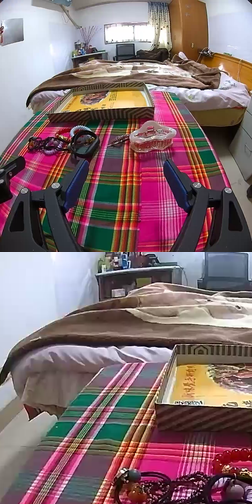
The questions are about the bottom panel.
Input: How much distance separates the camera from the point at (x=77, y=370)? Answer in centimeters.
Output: 76.4cm
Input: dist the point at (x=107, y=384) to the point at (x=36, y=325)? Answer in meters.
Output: 1.555m
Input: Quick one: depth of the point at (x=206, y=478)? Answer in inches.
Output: 8.7in
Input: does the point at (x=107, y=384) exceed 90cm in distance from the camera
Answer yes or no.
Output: No
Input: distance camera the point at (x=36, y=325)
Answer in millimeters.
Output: 1850mm
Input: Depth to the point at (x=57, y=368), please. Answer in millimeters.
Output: 778mm
